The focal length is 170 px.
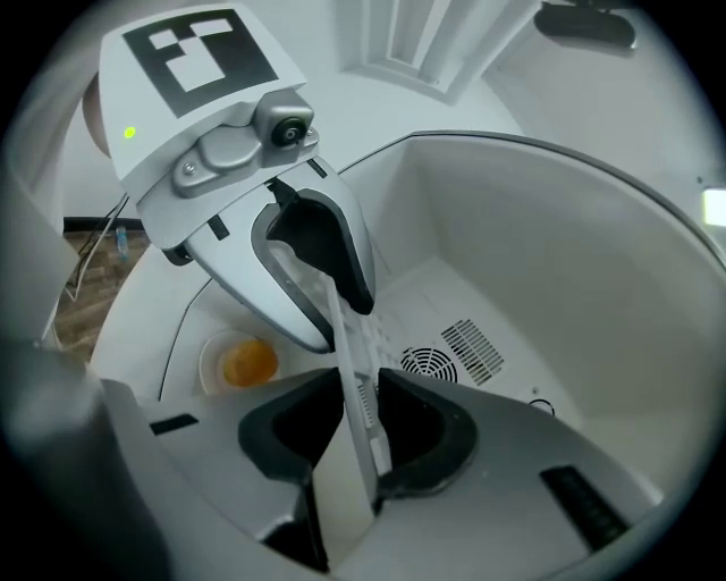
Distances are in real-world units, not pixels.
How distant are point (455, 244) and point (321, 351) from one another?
0.234m

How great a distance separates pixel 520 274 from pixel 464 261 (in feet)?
0.328

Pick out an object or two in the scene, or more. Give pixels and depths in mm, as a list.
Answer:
- small bowl (238,364): 194 mm

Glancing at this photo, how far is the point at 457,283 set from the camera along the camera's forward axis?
267 mm

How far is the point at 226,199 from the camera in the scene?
0.075 metres

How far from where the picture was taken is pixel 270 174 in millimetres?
89

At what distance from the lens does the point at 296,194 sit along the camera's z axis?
0.102 meters

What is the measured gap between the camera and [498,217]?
5.21 inches

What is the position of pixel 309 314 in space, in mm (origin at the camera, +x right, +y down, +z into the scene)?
(-33, 17, 105)

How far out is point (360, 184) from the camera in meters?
0.195

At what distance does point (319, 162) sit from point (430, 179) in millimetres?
153

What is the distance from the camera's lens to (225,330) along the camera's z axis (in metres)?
0.242

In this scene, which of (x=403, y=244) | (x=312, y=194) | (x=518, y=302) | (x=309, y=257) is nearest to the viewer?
(x=312, y=194)

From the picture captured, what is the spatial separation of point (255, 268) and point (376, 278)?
9.14 inches

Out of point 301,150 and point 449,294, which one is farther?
point 449,294

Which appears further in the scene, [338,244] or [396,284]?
[396,284]

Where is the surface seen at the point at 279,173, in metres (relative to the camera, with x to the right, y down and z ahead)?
(-0.054, -0.074, 0.093)

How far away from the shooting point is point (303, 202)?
106mm
